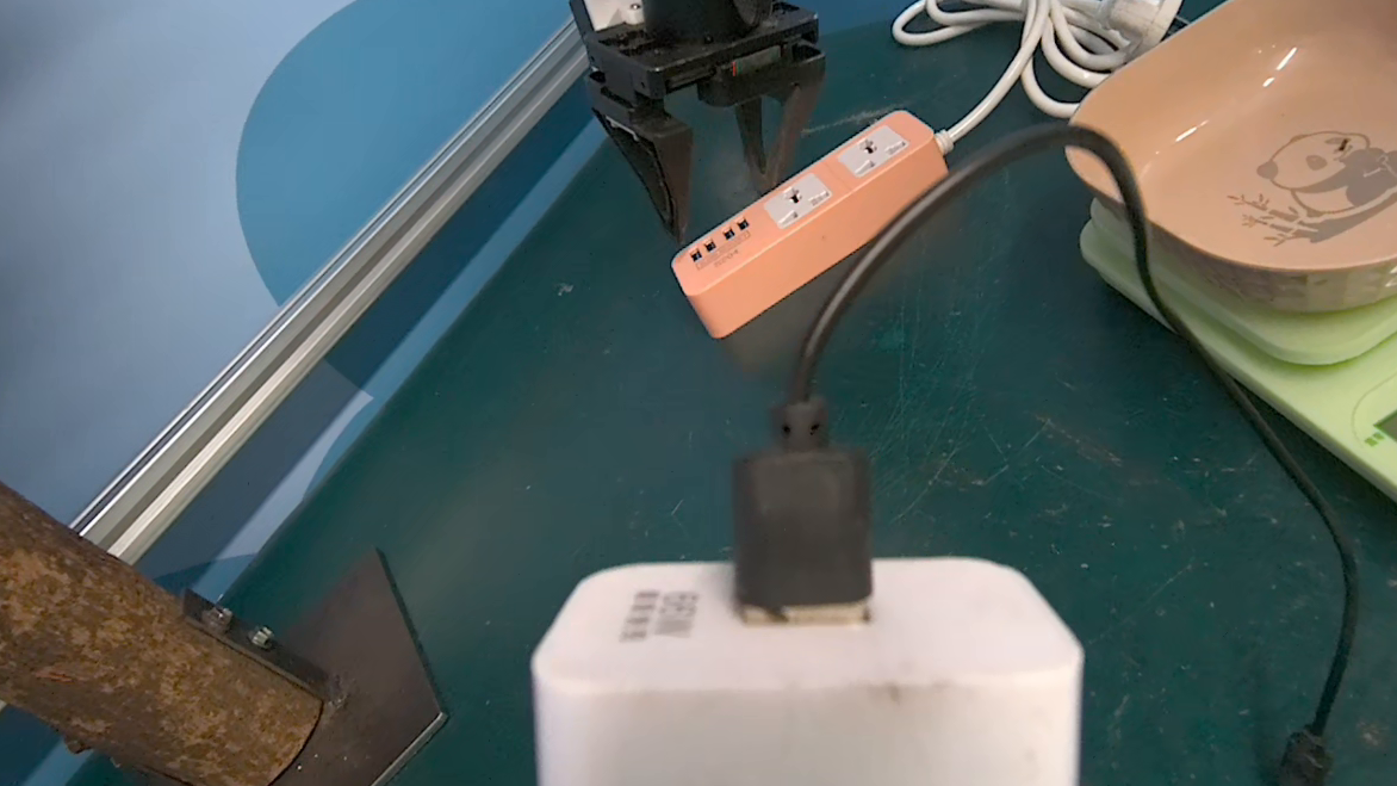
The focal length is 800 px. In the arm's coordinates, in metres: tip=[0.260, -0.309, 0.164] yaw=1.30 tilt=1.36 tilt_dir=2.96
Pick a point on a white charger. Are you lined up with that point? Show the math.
White charger: pixel (809, 780)
Spot straight below the gripper: (805, 782)
Gap right in the image ≈ 0.013 m
Gap up in the image ≈ -0.013 m
Image right, in the arm's axes = (cos(yaw), sin(yaw)) = (cos(1.30), sin(1.30)) = (0.267, 0.964)
Image up, in the arm's axes = (-sin(yaw), cos(yaw)) = (-0.964, 0.267)
Move = gap right × image right + gap up × image up = 0.013 × (0.267, 0.964) + (-0.013) × (-0.964, 0.267) = (0.016, 0.009) m
New position = tip + move = (0.260, -0.309) + (0.016, 0.009) = (0.276, -0.300) m
Length of the move = √(0.016² + 0.009²) = 0.018 m
Lined up (within 0.02 m)? 0.018 < 0.02, so yes
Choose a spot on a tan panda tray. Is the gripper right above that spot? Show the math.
Tan panda tray: pixel (1372, 135)
Spot straight below the gripper: (805, 782)
Gap right in the image ≈ 0.170 m
Gap up in the image ≈ 0.216 m
Image right, in the arm's axes = (cos(yaw), sin(yaw)) = (cos(1.30), sin(1.30)) = (0.267, 0.964)
Image up, in the arm's axes = (-sin(yaw), cos(yaw)) = (-0.964, 0.267)
Move = gap right × image right + gap up × image up = 0.170 × (0.267, 0.964) + 0.216 × (-0.964, 0.267) = (-0.163, 0.222) m
New position = tip + move = (0.260, -0.309) + (-0.163, 0.222) = (0.097, -0.087) m
Length of the move = √((-0.163)² + 0.222²) = 0.275 m
Lined up (within 0.02 m)? 0.275 ≥ 0.02, so no
